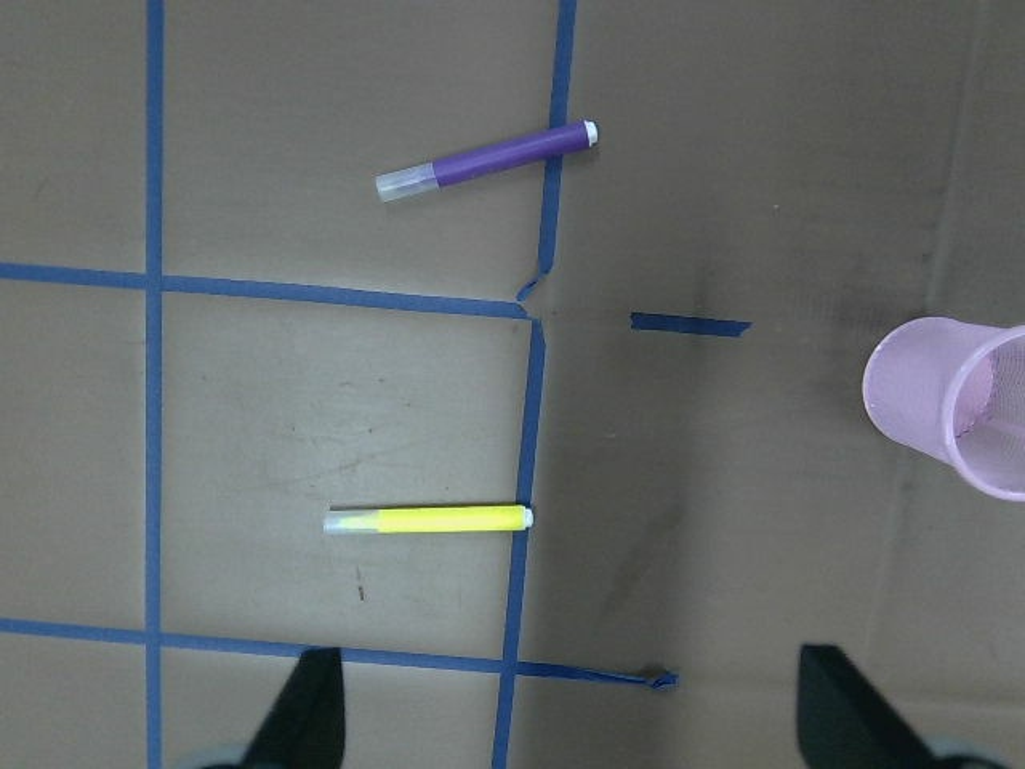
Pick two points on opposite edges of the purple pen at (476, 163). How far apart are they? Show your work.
Real span: about 13.6 cm
Opposite edges: (376, 190), (598, 131)
Span in pixels = sqrt((598 - 376)^2 + (190 - 131)^2) = 230 px
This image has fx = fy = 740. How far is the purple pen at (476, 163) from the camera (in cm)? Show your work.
Depth = focal length * real span / span in pixels = 740 * 13.6 / 230 = 43.8 cm
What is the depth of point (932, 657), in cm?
49.7
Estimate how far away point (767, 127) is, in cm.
44.2
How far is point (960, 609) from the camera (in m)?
0.49
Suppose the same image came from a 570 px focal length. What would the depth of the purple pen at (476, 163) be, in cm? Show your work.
Depth = focal length * real span / span in pixels = 570 * 13.6 / 230 = 33.7 cm
